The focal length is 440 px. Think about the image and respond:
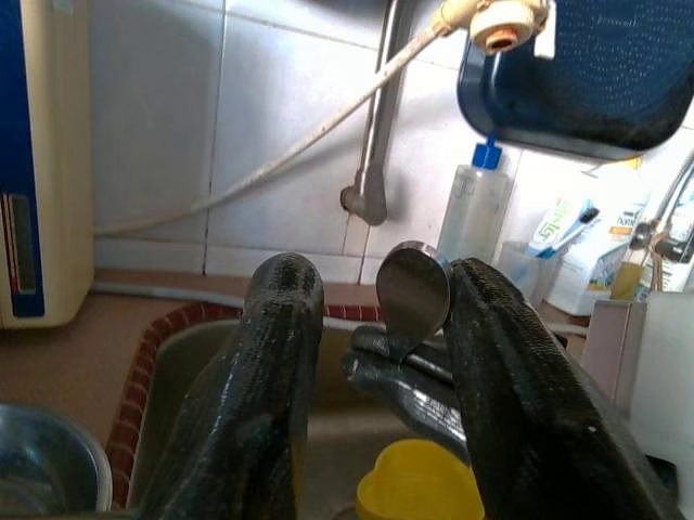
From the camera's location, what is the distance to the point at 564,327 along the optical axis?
1.758 feet

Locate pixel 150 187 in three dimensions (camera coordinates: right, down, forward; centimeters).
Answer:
(-20.9, -7.7, 45.4)

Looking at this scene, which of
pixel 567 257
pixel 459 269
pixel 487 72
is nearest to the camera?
pixel 459 269

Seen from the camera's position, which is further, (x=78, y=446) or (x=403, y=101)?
(x=403, y=101)

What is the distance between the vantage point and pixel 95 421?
27.3cm

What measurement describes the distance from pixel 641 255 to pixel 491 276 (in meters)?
0.699

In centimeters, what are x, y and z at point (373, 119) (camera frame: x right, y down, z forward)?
(2.7, -15.6, 47.9)

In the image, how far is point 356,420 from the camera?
1.670 ft

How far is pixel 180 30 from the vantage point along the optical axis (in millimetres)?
422

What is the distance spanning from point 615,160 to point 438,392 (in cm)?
55.4

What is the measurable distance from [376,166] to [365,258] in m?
0.139

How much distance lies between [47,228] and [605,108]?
56.5cm

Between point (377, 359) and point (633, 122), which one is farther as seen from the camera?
point (633, 122)

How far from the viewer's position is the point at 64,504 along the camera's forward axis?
0.207 metres

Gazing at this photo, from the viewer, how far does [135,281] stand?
45.3cm

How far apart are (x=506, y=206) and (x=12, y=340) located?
56.3cm

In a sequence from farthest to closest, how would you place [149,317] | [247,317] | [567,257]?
[567,257] > [149,317] > [247,317]

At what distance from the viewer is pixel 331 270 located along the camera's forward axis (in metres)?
0.551

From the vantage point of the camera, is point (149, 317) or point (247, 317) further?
point (149, 317)

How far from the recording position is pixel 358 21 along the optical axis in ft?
1.543

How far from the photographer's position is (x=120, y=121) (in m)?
0.428

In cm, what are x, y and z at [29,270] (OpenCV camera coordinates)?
(-21.8, 0.6, 29.5)
